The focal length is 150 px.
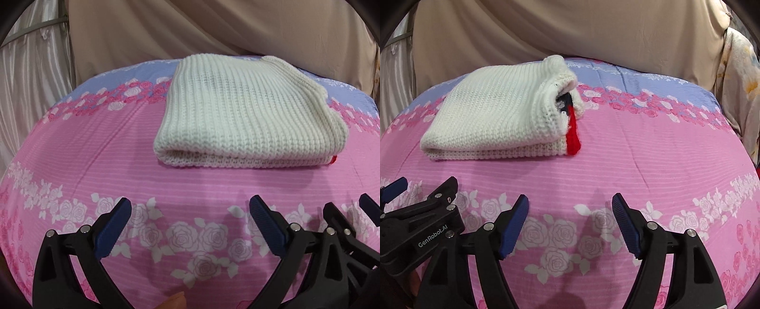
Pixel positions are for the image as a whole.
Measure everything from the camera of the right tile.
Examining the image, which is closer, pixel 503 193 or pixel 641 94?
pixel 503 193

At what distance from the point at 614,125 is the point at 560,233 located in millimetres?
172

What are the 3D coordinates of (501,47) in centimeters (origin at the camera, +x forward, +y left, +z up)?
(40.9, 26.9, 44.1)

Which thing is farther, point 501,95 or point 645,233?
point 501,95

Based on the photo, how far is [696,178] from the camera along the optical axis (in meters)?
0.16

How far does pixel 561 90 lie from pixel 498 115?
0.255 ft

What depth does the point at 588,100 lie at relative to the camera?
265 mm

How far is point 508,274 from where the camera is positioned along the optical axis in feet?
0.28

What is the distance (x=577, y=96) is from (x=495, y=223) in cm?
19.2

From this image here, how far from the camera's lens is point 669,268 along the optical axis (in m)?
0.09

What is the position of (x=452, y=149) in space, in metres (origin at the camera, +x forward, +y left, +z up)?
(0.136, 0.140, 0.012)

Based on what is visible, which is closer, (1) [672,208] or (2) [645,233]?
(2) [645,233]

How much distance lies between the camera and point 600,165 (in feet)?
0.54

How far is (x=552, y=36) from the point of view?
1.242 ft

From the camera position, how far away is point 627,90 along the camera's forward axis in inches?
12.61

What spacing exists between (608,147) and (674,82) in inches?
18.55

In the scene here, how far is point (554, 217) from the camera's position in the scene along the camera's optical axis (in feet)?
0.41
